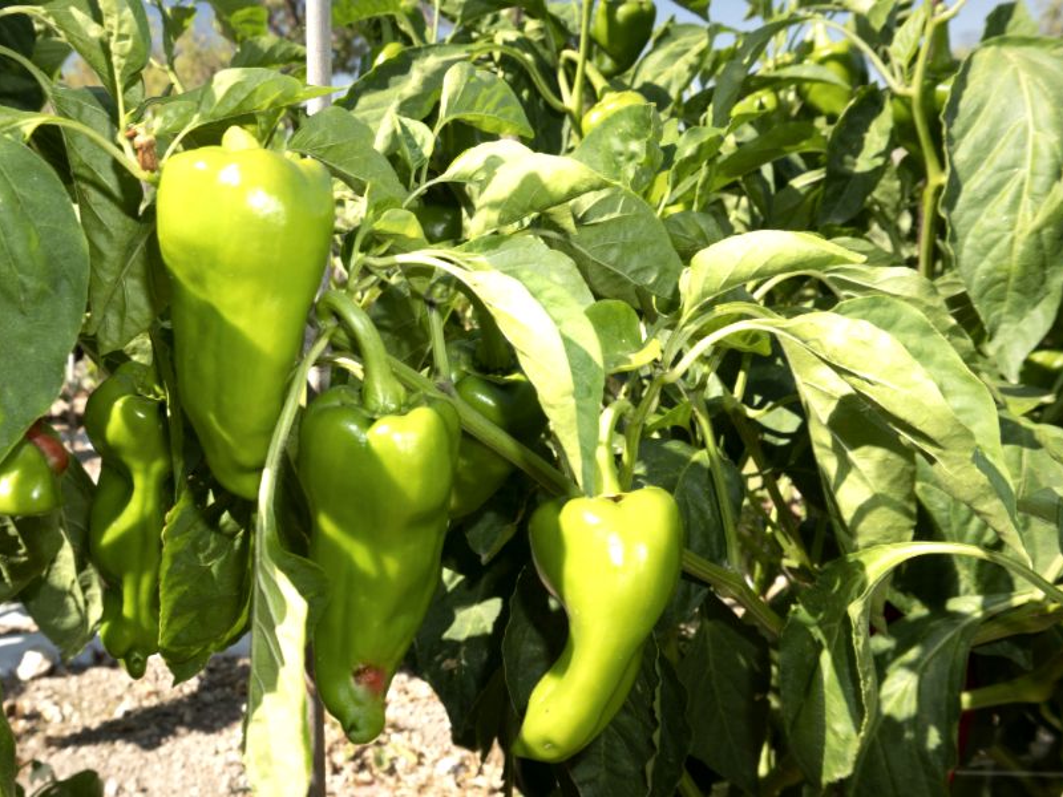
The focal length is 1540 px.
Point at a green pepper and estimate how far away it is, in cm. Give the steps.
Position in the image: (374, 525)
Endpoints: (364, 314), (364, 741)
Size in the image = 741 − 314 = 427 px
Physical size ≈ 15.9 cm
Distance from the camera = focal length × physical size ÷ size in the image = 1540 × 15.9 ÷ 427 = 57.3 cm
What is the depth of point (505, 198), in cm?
59.3
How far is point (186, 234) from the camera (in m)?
0.52
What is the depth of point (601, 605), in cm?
57.2
